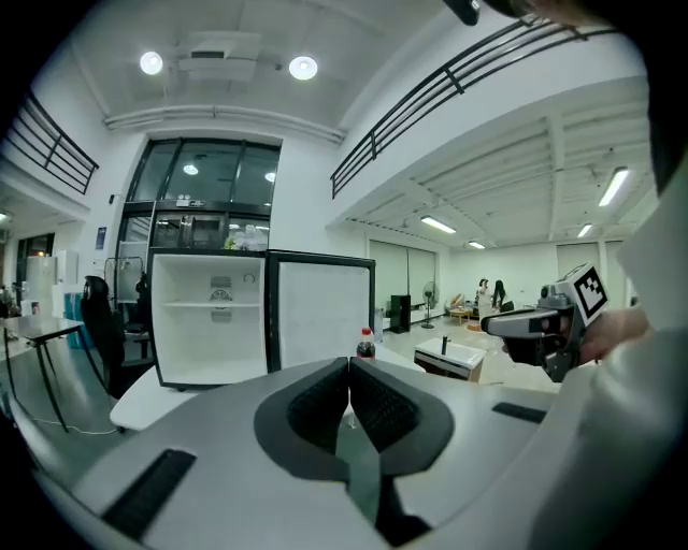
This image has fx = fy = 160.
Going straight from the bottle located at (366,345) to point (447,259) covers 21ft.
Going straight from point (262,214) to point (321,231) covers 4ft.
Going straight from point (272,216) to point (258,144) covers 7ft.
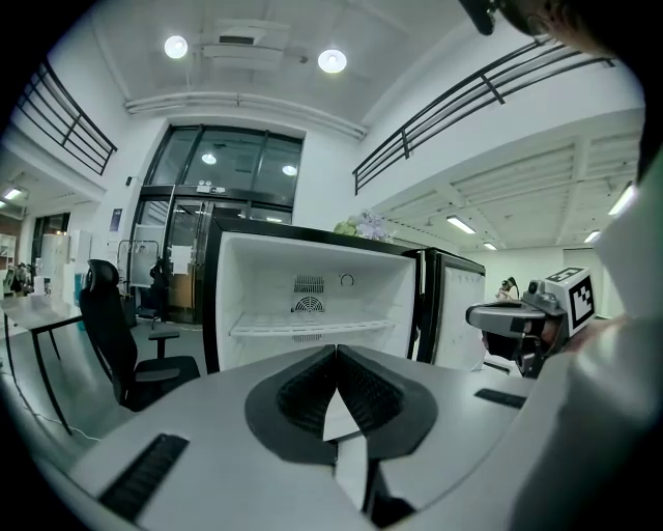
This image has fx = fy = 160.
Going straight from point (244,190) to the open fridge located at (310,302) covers 11ft.
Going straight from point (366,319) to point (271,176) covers 12ft.
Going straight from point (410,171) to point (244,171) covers 11ft.
